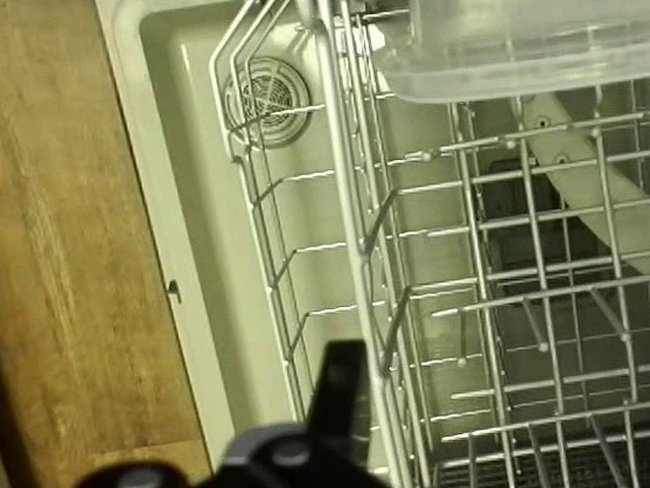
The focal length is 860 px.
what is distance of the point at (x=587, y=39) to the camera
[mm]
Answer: Its depth is about 278 mm.
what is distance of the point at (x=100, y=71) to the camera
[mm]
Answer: Its depth is about 1023 mm.
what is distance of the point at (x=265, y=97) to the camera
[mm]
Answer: Its depth is about 821 mm.
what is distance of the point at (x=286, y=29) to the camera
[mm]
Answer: Its depth is about 804 mm.
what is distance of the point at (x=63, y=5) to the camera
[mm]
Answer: Its depth is about 1010 mm.
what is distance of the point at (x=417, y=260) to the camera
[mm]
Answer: Its depth is about 835 mm.
